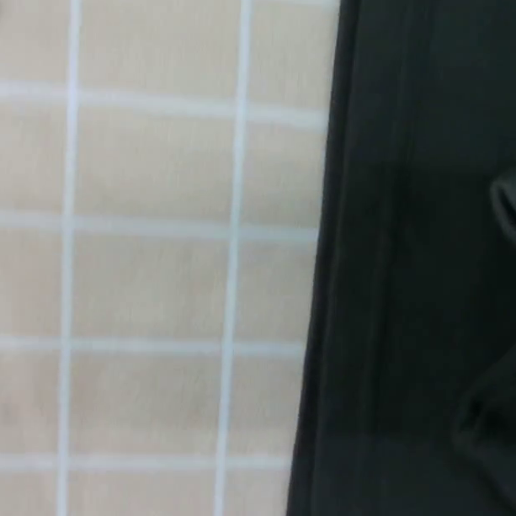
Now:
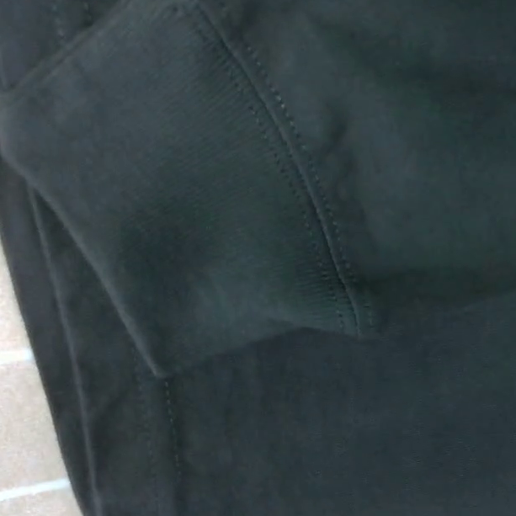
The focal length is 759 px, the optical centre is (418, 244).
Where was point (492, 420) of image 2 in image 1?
out of view
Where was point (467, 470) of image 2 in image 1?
out of view
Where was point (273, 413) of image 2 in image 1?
out of view
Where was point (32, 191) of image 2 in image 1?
out of view
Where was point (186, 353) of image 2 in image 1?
out of view
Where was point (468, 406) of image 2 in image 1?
out of view
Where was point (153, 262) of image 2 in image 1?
out of view
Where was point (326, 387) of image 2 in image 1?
out of view
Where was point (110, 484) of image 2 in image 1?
out of view
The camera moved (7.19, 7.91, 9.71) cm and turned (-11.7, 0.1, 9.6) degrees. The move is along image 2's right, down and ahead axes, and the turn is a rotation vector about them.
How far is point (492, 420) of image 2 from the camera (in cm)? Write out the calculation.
Match in image 1: out of view, so can't triangulate
Estimated depth: about 23.6 cm
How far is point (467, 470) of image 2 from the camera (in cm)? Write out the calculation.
Match in image 1: out of view, so can't triangulate
Estimated depth: about 23.9 cm
